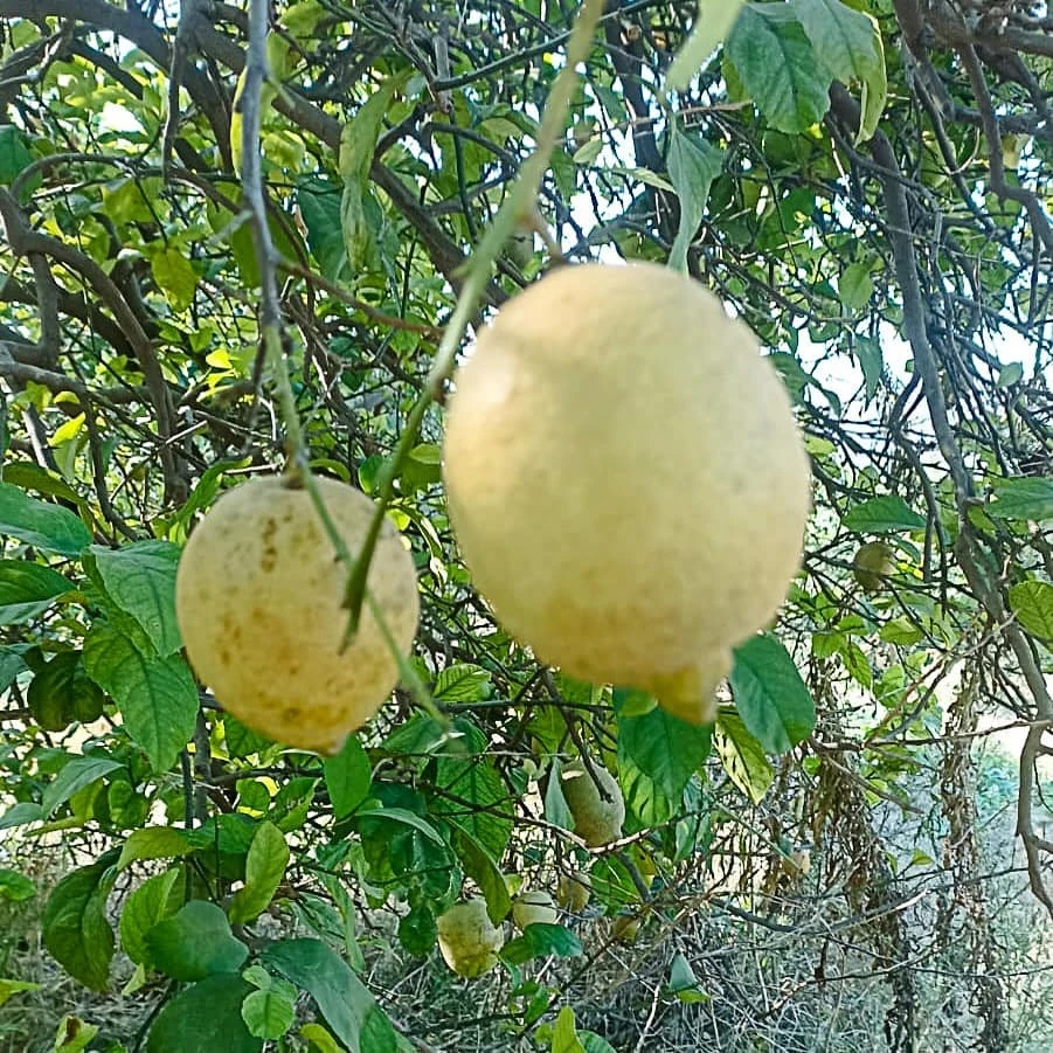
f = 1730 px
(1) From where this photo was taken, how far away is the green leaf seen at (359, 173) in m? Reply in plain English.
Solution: 0.701 meters, roughly.
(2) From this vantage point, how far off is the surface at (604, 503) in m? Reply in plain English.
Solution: That's 0.359 meters.
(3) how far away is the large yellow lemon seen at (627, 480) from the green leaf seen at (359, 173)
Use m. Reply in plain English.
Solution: Looks like 0.378 meters.
